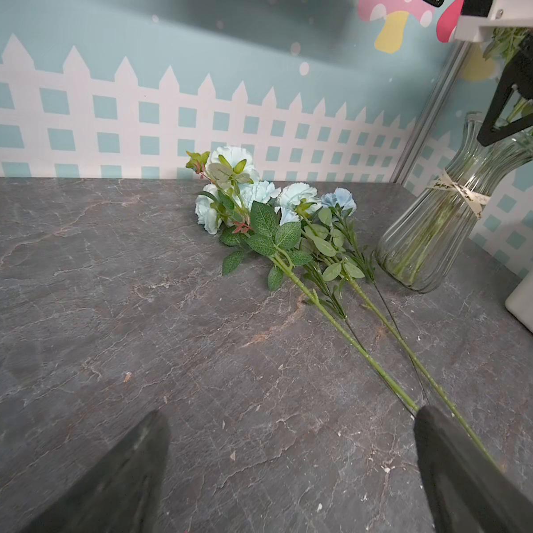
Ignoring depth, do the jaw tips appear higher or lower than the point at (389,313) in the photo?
In the photo, the jaw tips appear lower than the point at (389,313).
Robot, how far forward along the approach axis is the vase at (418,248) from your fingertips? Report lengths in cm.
Still 33.7 cm.
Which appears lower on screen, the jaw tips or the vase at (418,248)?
In the image, the jaw tips appear lower than the vase at (418,248).
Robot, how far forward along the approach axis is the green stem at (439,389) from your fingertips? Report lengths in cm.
Still 17.7 cm.
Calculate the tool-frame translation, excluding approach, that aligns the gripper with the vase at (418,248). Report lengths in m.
The in-plane displacement from the gripper axis to the vase at (418,248) amounts to 0.189 m to the right and 0.099 m down.
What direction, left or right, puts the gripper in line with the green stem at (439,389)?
Right, that's it.
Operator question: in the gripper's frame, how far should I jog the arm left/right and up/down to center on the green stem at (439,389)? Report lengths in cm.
Go 16.9 cm to the right and 19.0 cm down.
